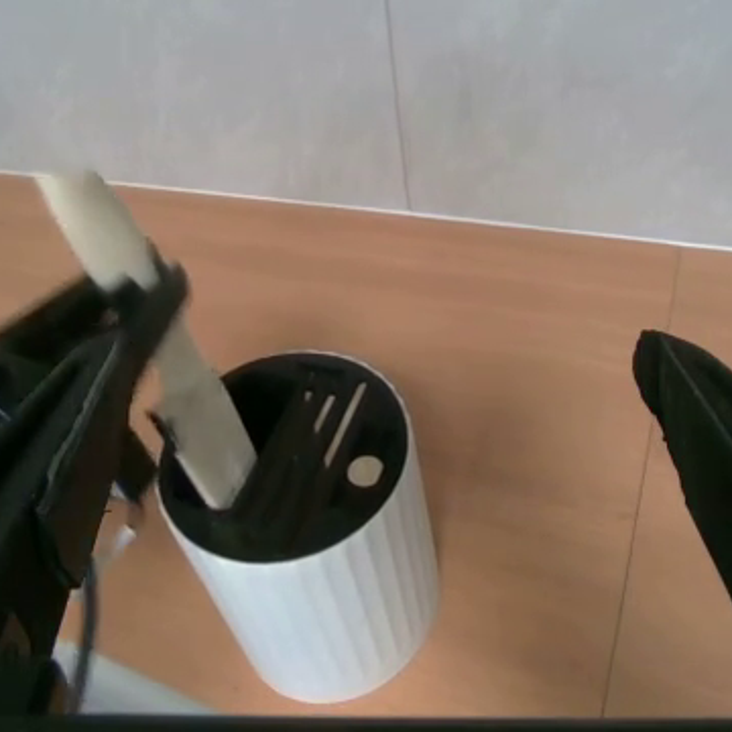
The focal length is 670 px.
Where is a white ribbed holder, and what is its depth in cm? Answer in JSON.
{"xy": [328, 611], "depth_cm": 38.0}
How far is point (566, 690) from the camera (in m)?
0.45
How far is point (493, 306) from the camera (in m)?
0.73
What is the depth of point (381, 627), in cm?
41.4
